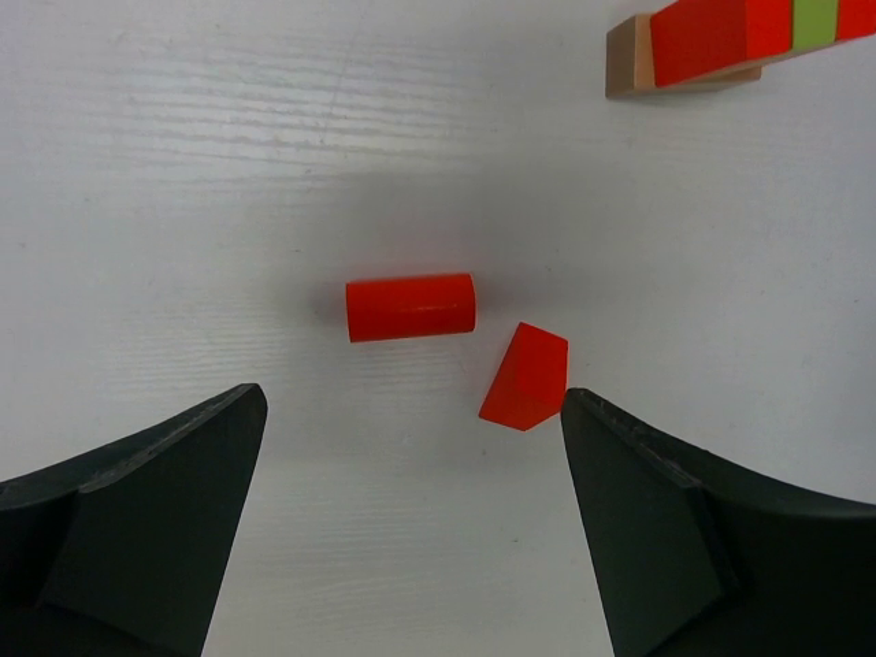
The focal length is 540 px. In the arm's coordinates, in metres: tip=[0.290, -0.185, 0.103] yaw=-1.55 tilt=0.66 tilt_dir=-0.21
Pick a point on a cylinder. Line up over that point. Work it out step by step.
Cylinder: pixel (388, 308)
Going straight down, the gripper lands at: (390, 341)
Error right in the picture ~ -0.001 m
Error up in the picture ~ 0.013 m
Picture right, in the arm's axes = (cos(yaw), sin(yaw)) = (cos(-1.55), sin(-1.55)) = (0.021, -1.000)
Picture up, in the arm's axes = (-sin(yaw), cos(yaw)) = (1.000, 0.021)
Move = error right * picture right + error up * picture up = -0.001 * (0.021, -1.000) + 0.013 * (1.000, 0.021) = (0.013, 0.001) m
New position = tip + move = (0.290, -0.185) + (0.013, 0.001) = (0.303, -0.184) m
Distance to move = sqrt(0.013**2 + 0.001**2) = 0.013 m
Lined up already (within 0.02 m)? 0.013 < 0.02, so yes
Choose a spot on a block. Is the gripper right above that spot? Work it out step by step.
Block: pixel (527, 390)
Going straight down, the gripper lands at: (390, 341)
Error right in the picture ~ 0.056 m
Error up in the picture ~ -0.023 m
Picture right, in the arm's axes = (cos(yaw), sin(yaw)) = (cos(-1.55), sin(-1.55)) = (0.021, -1.000)
Picture up, in the arm's axes = (-sin(yaw), cos(yaw)) = (1.000, 0.021)
Move = error right * picture right + error up * picture up = 0.056 * (0.021, -1.000) + (-0.023) * (1.000, 0.021) = (-0.022, -0.056) m
New position = tip + move = (0.290, -0.185) + (-0.022, -0.056) = (0.268, -0.241) m
Distance to move = sqrt((-0.022)**2 + (-0.056)**2) = 0.060 m
Lined up (within 0.02 m)? 0.060 >= 0.02, so no
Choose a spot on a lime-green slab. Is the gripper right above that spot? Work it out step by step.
Lime-green slab: pixel (819, 34)
Going straight down, the gripper lands at: (390, 341)
Error right in the picture ~ 0.114 m
Error up in the picture ~ 0.098 m
Picture right, in the arm's axes = (cos(yaw), sin(yaw)) = (cos(-1.55), sin(-1.55)) = (0.021, -1.000)
Picture up, in the arm's axes = (-sin(yaw), cos(yaw)) = (1.000, 0.021)
Move = error right * picture right + error up * picture up = 0.114 * (0.021, -1.000) + 0.098 * (1.000, 0.021) = (0.100, -0.112) m
New position = tip + move = (0.290, -0.185) + (0.100, -0.112) = (0.390, -0.297) m
Distance to move = sqrt(0.100**2 + (-0.112)**2) = 0.150 m
Lined up (within 0.02 m)? 0.150 >= 0.02, so no
